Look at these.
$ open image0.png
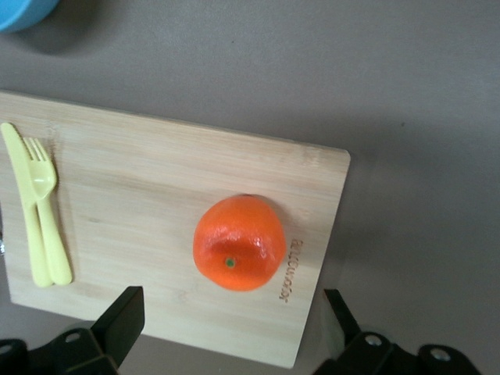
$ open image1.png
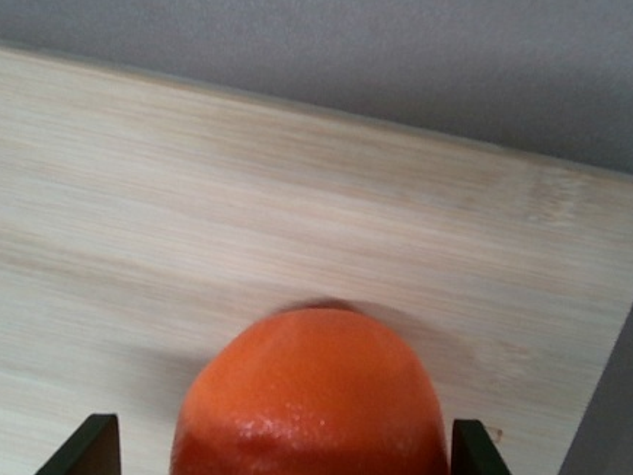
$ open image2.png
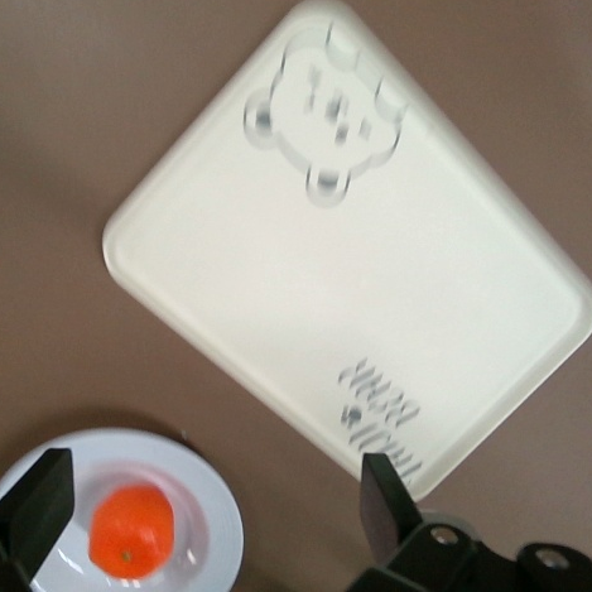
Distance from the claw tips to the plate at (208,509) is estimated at 11.3 in.
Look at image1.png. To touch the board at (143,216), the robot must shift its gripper 1.7 in to the left, 2.7 in up and 0.4 in forward.
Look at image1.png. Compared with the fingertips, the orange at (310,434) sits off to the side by 0.3 in to the right.
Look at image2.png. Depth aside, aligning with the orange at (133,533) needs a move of 3.3 in to the left and 6.0 in down.
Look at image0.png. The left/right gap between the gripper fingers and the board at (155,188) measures 3.1 in to the left.
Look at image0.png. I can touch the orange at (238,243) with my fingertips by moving 0.0 in to the right, 0.7 in up and 2.4 in forward.
